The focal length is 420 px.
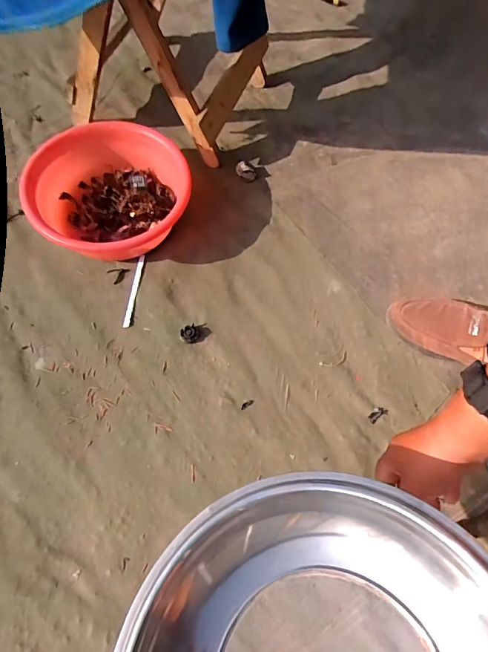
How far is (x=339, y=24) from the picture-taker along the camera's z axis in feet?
3.340

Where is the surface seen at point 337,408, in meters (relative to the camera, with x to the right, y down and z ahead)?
(0.143, 0.125, 0.640)

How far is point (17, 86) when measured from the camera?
33.73 inches

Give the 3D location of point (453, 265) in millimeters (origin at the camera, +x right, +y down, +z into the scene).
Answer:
(378, -109, 757)

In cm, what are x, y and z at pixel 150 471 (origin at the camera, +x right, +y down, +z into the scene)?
(-13.1, 20.2, 58.6)

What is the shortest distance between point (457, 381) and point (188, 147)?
0.653m

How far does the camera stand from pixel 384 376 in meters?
0.663

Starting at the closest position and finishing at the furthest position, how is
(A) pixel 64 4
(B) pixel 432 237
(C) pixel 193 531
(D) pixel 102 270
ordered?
(C) pixel 193 531 < (A) pixel 64 4 < (D) pixel 102 270 < (B) pixel 432 237

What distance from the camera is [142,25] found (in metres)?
0.614

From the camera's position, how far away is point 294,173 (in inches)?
32.20

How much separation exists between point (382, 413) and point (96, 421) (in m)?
0.423

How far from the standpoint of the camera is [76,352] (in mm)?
646

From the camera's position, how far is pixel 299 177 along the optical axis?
2.679 feet

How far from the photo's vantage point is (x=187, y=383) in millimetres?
640

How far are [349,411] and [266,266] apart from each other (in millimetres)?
278

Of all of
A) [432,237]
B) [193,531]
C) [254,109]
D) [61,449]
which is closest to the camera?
[193,531]

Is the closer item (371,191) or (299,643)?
(299,643)

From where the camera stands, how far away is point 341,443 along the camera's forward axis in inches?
24.40

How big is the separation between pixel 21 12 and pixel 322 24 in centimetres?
76.7

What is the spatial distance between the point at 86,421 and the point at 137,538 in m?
0.174

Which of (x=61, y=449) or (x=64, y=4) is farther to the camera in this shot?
(x=61, y=449)

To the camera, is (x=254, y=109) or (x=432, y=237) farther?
(x=254, y=109)

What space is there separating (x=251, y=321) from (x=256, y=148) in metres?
0.380
